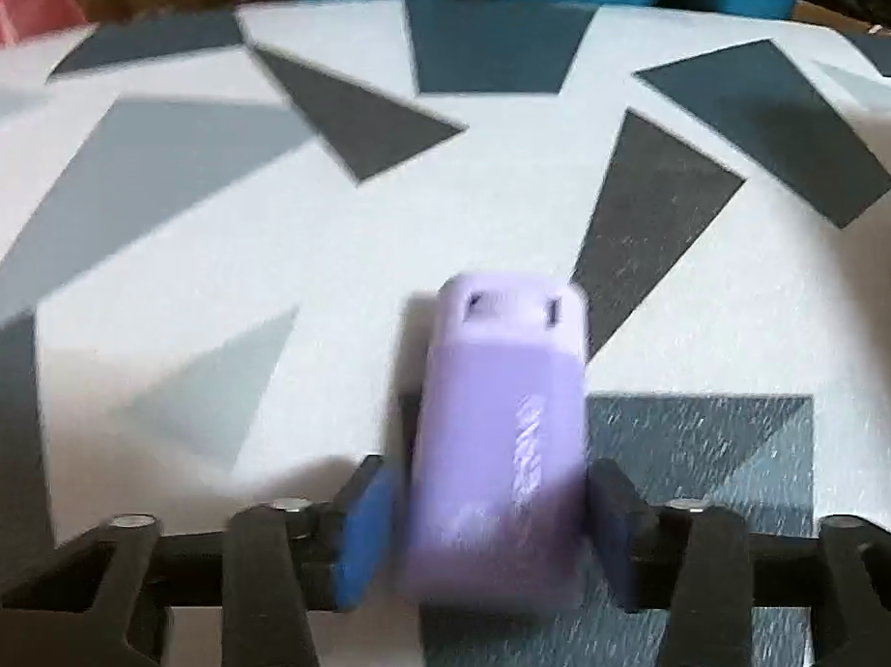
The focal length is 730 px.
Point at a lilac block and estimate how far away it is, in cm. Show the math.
Position in the image: (498, 486)
Opposite edges: (417, 435), (585, 447)
Size in pixels = sqrt((585 - 417)^2 + (447 - 435)^2) = 168 px
Real size ≈ 3.7 cm
Depth = focal length * real size / size in pixels = 730 * 3.7 / 168 = 16.1 cm
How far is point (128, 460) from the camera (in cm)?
17.6
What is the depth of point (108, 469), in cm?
17.4
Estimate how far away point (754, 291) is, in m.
0.234
